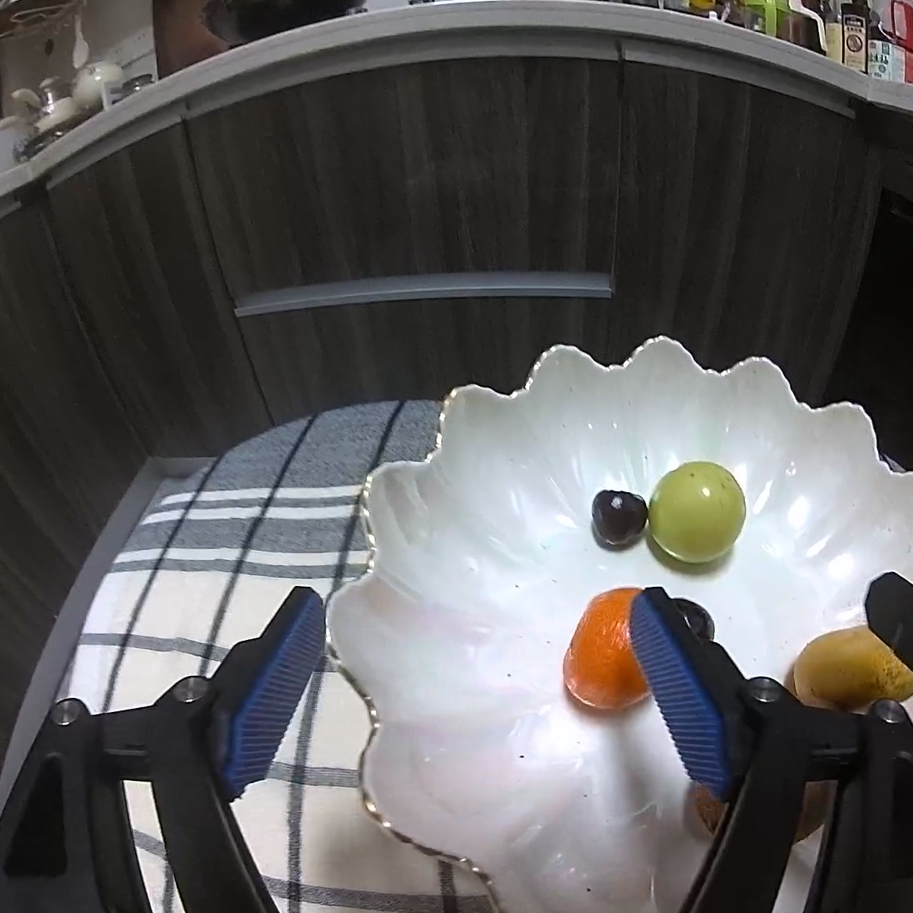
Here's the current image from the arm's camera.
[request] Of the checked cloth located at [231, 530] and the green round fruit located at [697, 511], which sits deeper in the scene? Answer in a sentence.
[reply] When the checked cloth located at [231, 530] and the green round fruit located at [697, 511] are compared by camera distance, the farther is the checked cloth.
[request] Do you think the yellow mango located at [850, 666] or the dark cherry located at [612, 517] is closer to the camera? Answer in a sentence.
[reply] Comparing how far the yellow mango located at [850, 666] and the dark cherry located at [612, 517] are from the camera, the nearer is the yellow mango.
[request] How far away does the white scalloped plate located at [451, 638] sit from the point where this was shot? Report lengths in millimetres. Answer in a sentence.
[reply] Measured from the camera, the white scalloped plate located at [451, 638] is 189 millimetres away.
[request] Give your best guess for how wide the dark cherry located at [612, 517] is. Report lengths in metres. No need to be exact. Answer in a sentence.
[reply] For the dark cherry located at [612, 517], the width is 0.03 metres.
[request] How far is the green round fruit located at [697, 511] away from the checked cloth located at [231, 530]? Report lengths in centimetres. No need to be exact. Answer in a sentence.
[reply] A straight line from the green round fruit located at [697, 511] to the checked cloth located at [231, 530] would be 26 centimetres long.
